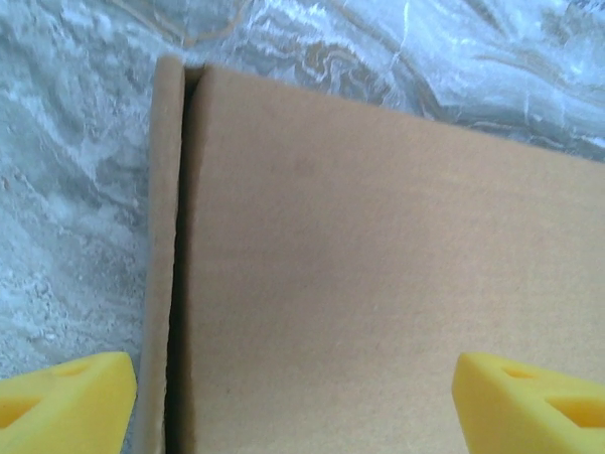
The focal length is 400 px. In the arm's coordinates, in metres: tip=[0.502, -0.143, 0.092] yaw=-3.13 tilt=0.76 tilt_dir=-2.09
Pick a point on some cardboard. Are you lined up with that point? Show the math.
Cardboard: at (364, 245)
Where the gripper would land if lowered vertically: (238, 353)
Offset right in the picture ~ 0.049 m
Offset up in the picture ~ 0.038 m
Picture right, in the arm's axes = (cos(yaw), sin(yaw)) = (cos(-3.13), sin(-3.13)) = (-1.000, -0.012)
Picture up, in the arm's axes = (-sin(yaw), cos(yaw)) = (0.012, -1.000)
Move = offset right * picture right + offset up * picture up = 0.049 * (-1.000, -0.012) + 0.038 * (0.012, -1.000) = (-0.049, -0.039) m
Goal = tip + move = (0.502, -0.143) + (-0.049, -0.039) = (0.453, -0.182) m
Distance to move = sqrt((-0.049)**2 + (-0.039)**2) = 0.063 m
Lined up (within 0.02 m)? 0.063 >= 0.02, so no
